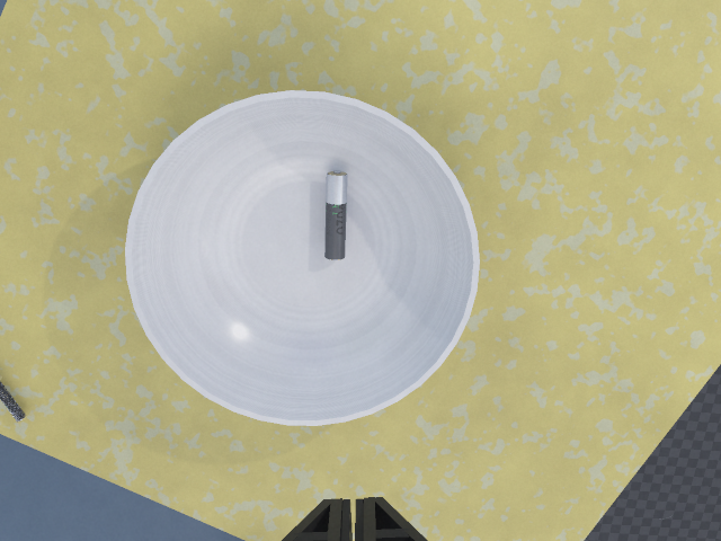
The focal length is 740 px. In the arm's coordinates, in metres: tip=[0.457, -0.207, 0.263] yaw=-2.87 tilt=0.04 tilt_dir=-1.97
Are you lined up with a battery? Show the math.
Battery: pixel (336, 215)
Going straight down, the gripper lands at: (350, 212)
Gap right in the picture ~ -0.007 m
Gap up in the picture ~ 0.002 m
Picture right, in the arm's axes = (cos(yaw), sin(yaw)) = (cos(-2.87), sin(-2.87)) = (-0.963, -0.268)
Picture up, in the arm's axes = (-sin(yaw), cos(yaw)) = (0.268, -0.963)
Move = gap right * picture right + gap up * picture up = -0.007 * (-0.963, -0.268) + 0.002 * (0.268, -0.963) = (0.007, 0.000) m
Target = tip + move = (0.457, -0.207) + (0.007, 0.000) = (0.464, -0.207) m
Length of the move = sqrt(0.007**2 + 0.000**2) = 0.007 m
Lined up (within 0.02 m)? 0.007 < 0.02, so yes
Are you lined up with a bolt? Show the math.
Bolt: pixel (2, 395)
Going straight down, the gripper lands at: (350, 212)
Gap right in the picture ~ -0.192 m
Gap up in the picture ~ -0.094 m
Picture right, in the arm's axes = (cos(yaw), sin(yaw)) = (cos(-2.87), sin(-2.87)) = (-0.963, -0.268)
Picture up, in the arm's axes = (-sin(yaw), cos(yaw)) = (0.268, -0.963)
Move = gap right * picture right + gap up * picture up = -0.192 * (-0.963, -0.268) + (-0.094) * (0.268, -0.963) = (0.160, 0.142) m
Target = tip + move = (0.457, -0.207) + (0.160, 0.142) = (0.617, -0.065) m
Length of the move = sqrt(0.160**2 + 0.142**2) = 0.214 m
Lined up (within 0.02 m)? 0.214 >= 0.02, so no
